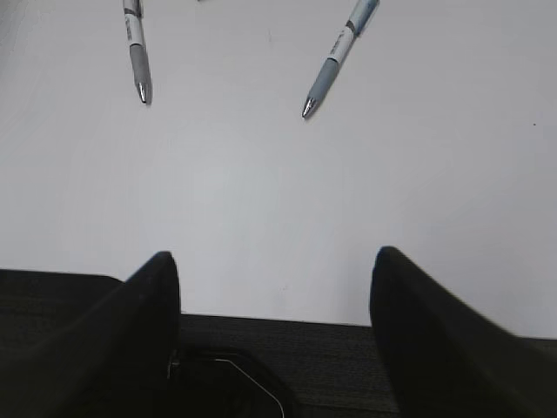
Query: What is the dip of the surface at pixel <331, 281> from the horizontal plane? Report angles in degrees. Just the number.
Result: 0
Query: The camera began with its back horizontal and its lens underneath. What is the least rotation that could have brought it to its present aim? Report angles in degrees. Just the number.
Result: 15
